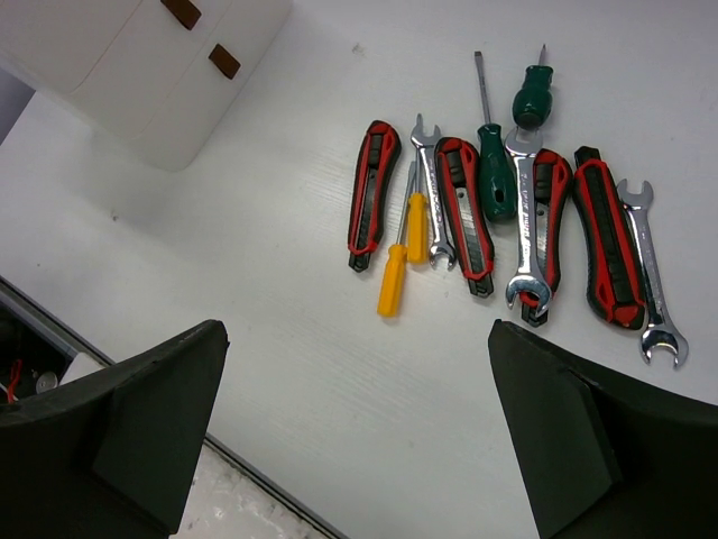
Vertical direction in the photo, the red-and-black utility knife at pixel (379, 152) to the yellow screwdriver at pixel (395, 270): down.
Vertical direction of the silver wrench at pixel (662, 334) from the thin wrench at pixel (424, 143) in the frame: down
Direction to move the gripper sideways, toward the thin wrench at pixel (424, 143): right.
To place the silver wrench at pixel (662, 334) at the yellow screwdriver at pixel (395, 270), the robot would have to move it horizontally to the left in the image.
